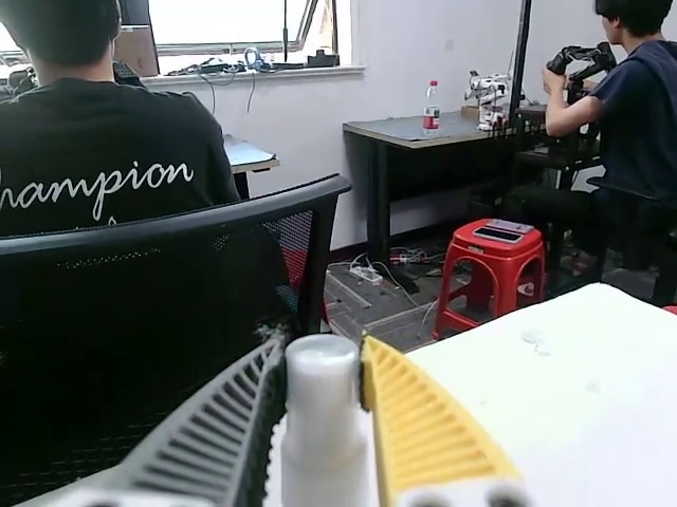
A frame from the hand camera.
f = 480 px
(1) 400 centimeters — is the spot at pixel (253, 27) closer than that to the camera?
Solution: yes
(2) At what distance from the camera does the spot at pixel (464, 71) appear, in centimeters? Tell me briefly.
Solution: Estimated at 259 centimeters.
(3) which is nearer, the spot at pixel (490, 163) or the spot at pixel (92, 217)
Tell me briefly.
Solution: The spot at pixel (92, 217), it seems.
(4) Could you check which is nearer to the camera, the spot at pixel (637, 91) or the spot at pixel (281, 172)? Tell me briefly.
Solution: The spot at pixel (637, 91) is nearer the lens.
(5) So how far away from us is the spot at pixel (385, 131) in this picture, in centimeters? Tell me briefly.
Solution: About 223 centimeters.
